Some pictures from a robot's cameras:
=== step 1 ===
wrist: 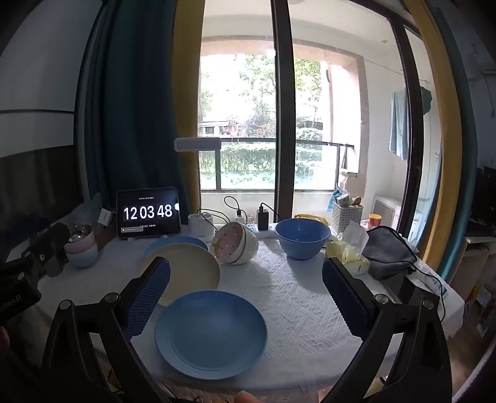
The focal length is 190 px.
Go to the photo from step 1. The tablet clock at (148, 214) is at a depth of 24.9 inches.
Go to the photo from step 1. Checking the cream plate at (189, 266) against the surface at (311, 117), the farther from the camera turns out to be the surface at (311, 117).
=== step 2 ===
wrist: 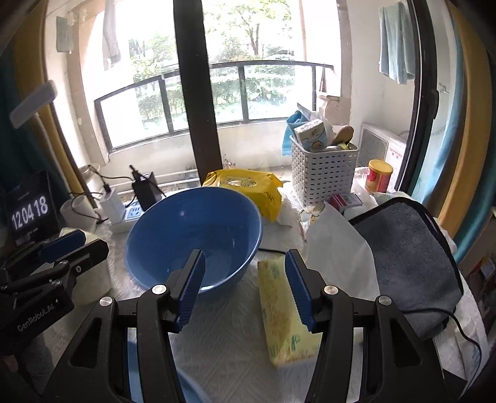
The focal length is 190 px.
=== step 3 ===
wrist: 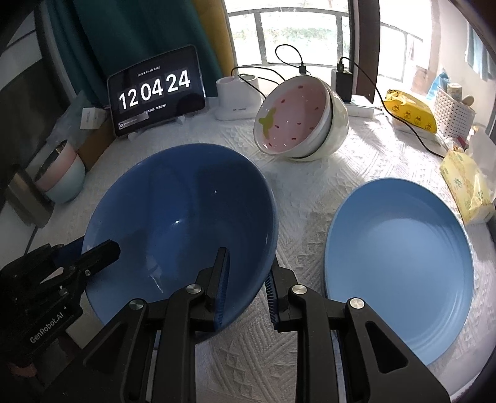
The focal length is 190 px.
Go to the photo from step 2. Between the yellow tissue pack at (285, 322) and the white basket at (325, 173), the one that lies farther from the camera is the white basket.
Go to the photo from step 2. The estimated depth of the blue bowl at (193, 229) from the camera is 10.8 inches.
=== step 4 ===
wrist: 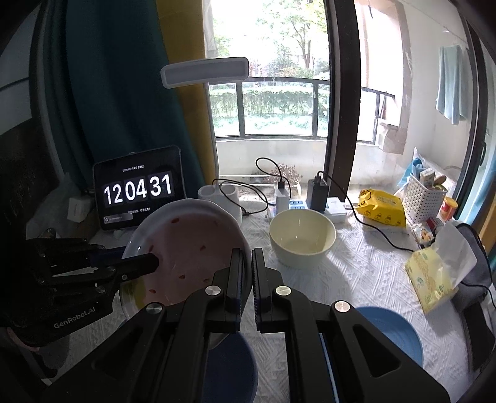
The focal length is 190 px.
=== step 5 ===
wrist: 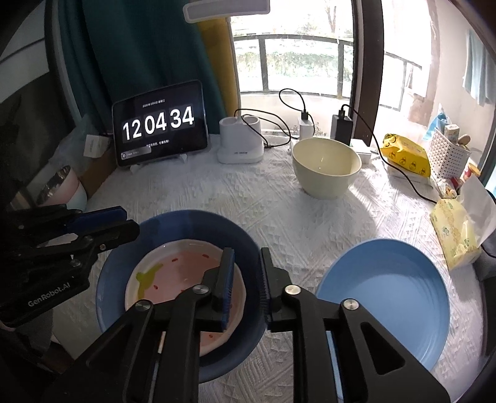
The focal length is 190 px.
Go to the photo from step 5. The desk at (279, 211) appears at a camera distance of 11.5 inches.
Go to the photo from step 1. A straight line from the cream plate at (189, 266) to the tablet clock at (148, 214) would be 11.9 inches long.
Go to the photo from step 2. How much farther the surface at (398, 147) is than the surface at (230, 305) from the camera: 42.0 inches.
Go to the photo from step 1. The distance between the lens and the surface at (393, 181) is 79.2 inches.
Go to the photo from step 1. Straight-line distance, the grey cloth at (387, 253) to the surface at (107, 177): 41.9 inches.
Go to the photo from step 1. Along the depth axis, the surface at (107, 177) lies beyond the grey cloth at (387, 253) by 7.9 inches.
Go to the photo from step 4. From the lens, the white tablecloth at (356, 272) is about 11.5 inches away.
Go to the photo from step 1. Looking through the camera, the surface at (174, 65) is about 19.8 inches away.
